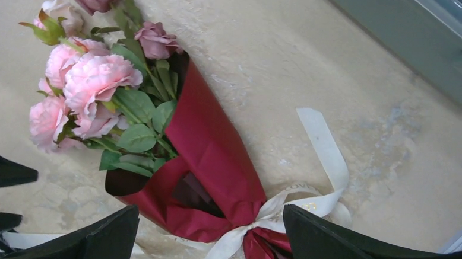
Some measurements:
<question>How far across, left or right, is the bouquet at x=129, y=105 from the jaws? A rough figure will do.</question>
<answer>left by 9 centimetres</answer>
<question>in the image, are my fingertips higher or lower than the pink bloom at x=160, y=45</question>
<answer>lower</answer>
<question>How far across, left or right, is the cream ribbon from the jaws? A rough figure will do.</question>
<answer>right by 13 centimetres</answer>
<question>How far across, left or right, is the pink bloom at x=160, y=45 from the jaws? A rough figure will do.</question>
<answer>left by 5 centimetres</answer>
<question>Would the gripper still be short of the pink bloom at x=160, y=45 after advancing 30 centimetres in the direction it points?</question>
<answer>no</answer>
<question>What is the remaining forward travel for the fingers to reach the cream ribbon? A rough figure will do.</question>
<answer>9 centimetres</answer>
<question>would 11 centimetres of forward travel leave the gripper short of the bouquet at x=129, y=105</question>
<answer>yes</answer>
